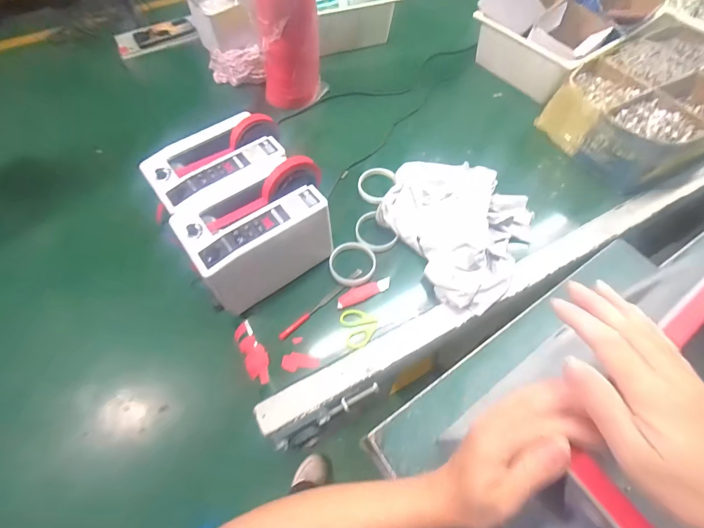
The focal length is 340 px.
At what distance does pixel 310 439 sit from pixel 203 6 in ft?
3.286

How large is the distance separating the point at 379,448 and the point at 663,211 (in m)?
0.703

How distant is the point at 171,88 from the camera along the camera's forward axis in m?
1.064

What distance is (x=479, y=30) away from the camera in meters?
0.875

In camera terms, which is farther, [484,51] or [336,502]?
[484,51]

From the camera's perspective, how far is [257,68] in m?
0.852

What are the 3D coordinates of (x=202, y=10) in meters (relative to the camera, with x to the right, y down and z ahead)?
(-0.366, -0.619, 0.835)

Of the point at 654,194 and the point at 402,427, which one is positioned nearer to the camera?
the point at 402,427

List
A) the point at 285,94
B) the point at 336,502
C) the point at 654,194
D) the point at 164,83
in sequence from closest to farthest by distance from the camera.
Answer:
the point at 336,502 < the point at 654,194 < the point at 285,94 < the point at 164,83

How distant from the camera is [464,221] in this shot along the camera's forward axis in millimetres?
622

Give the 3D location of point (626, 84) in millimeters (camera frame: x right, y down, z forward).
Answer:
(566, -370, 705)

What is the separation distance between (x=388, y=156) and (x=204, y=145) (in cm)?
37.9

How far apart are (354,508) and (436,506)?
0.065 m

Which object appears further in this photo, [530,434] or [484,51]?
[484,51]

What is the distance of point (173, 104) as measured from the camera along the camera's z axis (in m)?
1.090

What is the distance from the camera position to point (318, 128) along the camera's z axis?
2.748 feet

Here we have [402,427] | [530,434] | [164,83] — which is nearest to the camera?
[530,434]

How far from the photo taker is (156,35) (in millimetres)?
953

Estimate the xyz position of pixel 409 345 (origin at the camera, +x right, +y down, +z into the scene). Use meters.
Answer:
(0.092, 0.132, 0.553)

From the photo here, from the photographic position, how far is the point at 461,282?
0.557 metres

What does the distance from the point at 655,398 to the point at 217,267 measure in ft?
1.504

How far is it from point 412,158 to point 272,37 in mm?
380

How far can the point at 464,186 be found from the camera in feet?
2.277
